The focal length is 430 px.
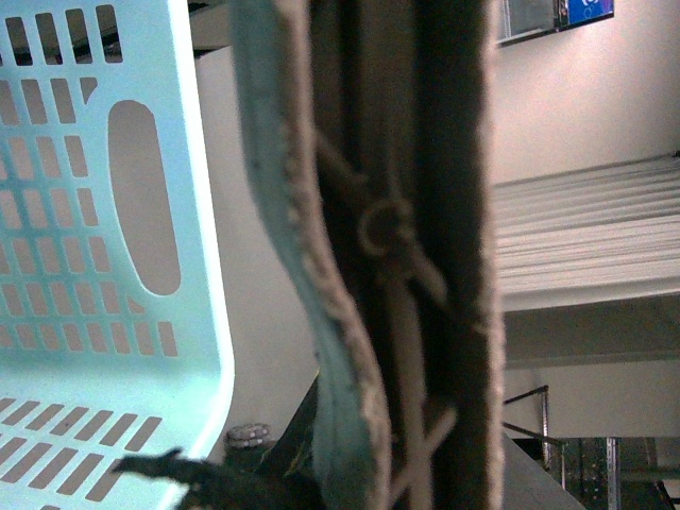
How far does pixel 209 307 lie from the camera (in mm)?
237

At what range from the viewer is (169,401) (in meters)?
0.246

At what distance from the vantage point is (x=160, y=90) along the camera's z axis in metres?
0.203

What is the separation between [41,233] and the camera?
246mm

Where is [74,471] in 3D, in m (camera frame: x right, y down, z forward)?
(-0.137, 0.109, 0.217)

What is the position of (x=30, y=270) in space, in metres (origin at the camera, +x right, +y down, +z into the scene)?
(-0.187, 0.006, 0.253)

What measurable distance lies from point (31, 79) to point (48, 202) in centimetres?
6.6

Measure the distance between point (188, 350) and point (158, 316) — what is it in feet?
0.089

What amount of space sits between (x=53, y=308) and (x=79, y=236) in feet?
0.174

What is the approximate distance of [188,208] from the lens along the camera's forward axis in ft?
0.716

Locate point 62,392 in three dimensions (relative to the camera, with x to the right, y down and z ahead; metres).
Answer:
(-0.172, 0.081, 0.260)

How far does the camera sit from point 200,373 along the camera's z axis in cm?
25.1

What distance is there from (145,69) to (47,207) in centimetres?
10.4

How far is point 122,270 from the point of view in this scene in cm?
25.1

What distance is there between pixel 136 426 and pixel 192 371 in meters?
0.041

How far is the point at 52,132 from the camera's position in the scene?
230mm

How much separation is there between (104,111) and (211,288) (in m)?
0.107

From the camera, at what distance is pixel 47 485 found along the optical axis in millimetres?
213
